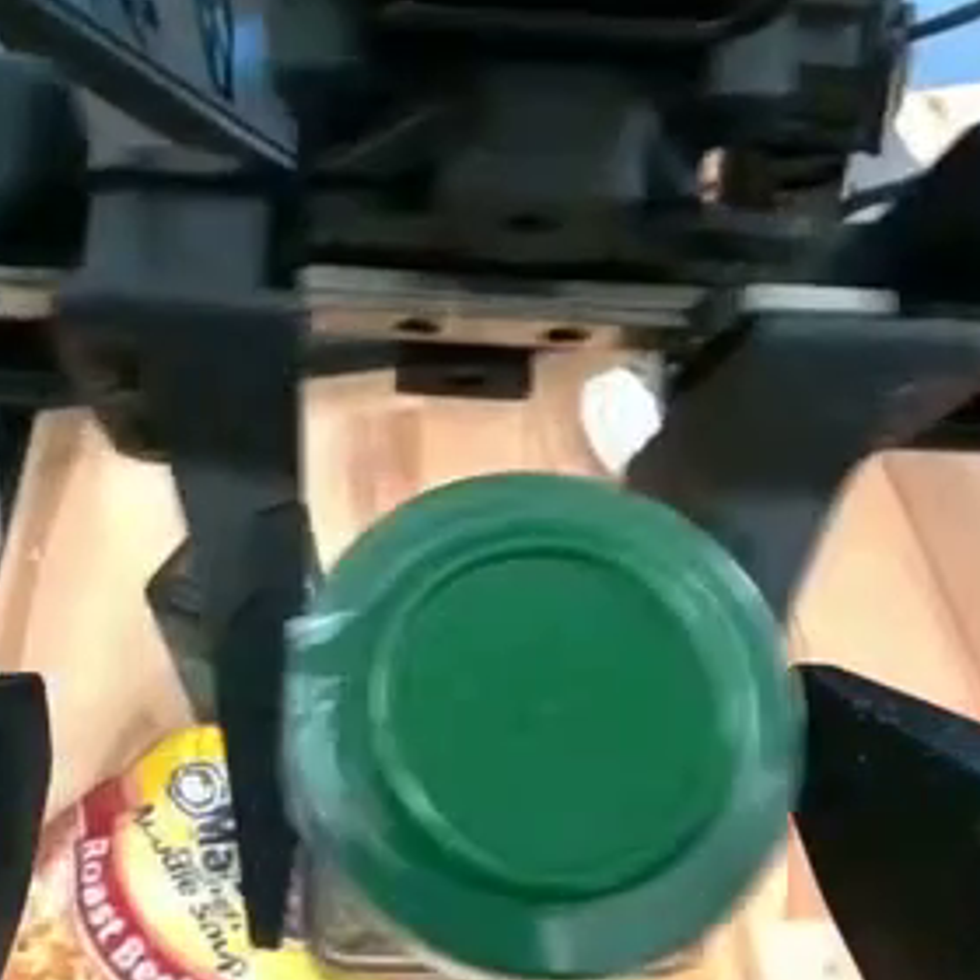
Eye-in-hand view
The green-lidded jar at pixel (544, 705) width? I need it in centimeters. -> 4.3
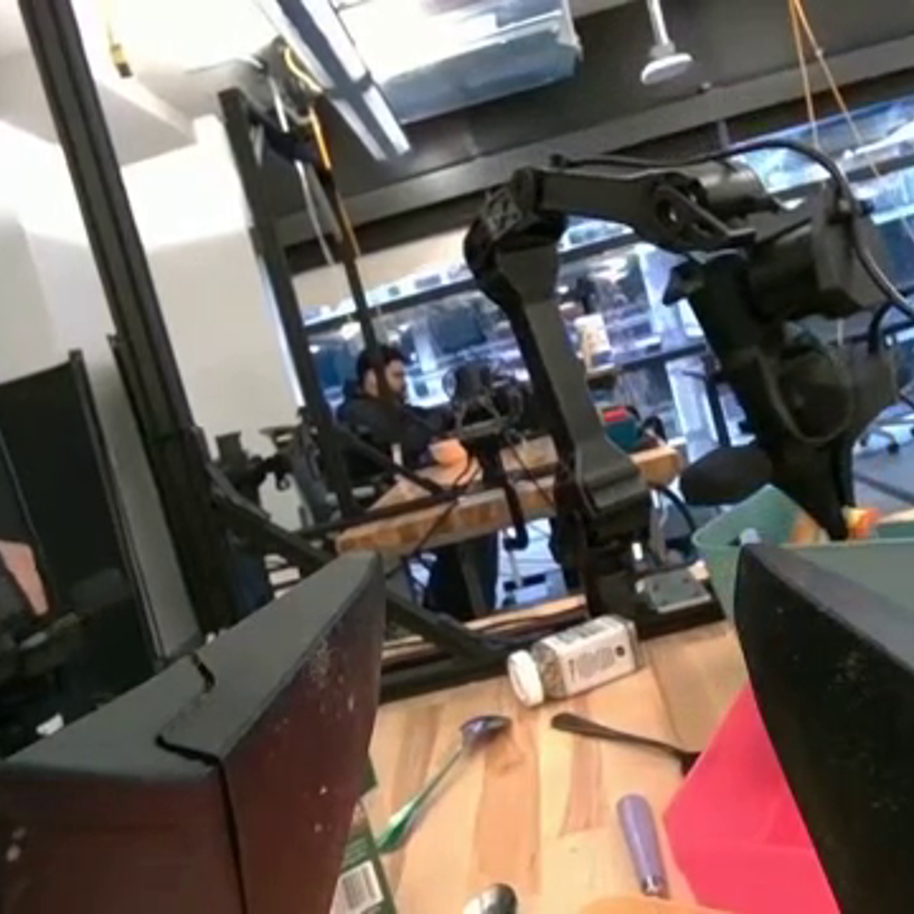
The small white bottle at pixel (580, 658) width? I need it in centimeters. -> 5.1
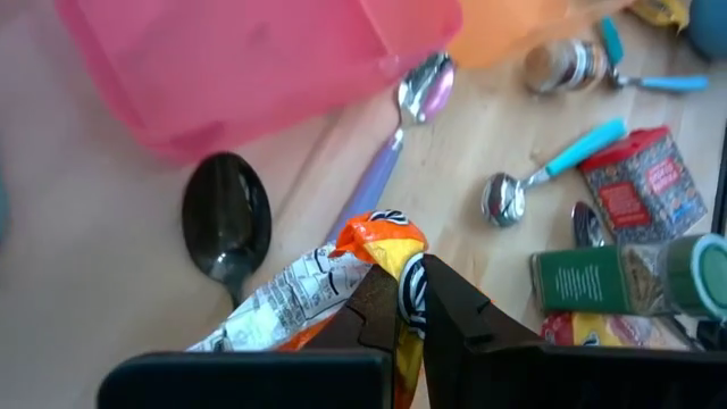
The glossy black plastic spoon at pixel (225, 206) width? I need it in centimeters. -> 4.4
